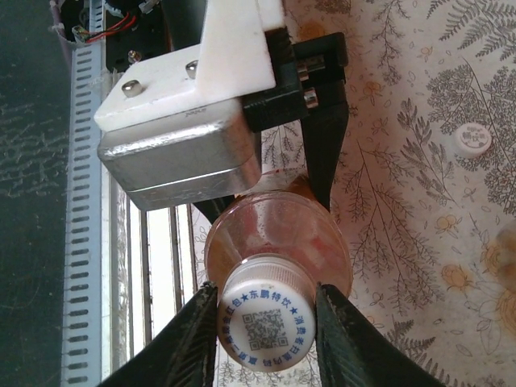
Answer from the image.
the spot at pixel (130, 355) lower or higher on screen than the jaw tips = lower
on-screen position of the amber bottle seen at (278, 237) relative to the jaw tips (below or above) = above
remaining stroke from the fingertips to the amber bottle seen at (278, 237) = 3.0 cm
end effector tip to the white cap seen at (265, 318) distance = 0.7 cm
